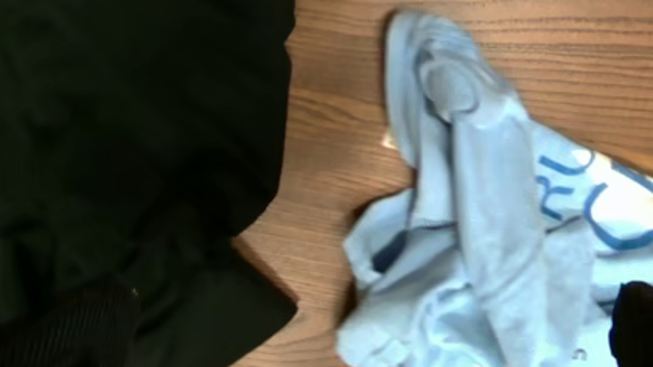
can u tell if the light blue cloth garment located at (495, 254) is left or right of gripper right
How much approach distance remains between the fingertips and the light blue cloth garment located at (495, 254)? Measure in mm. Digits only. 171
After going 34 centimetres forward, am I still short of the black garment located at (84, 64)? no
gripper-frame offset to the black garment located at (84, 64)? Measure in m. left: 0.178, then down: 0.032, then forward: 0.220
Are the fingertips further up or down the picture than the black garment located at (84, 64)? down
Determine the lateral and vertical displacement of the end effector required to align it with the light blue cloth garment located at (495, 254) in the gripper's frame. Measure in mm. right: 74, then down: 137
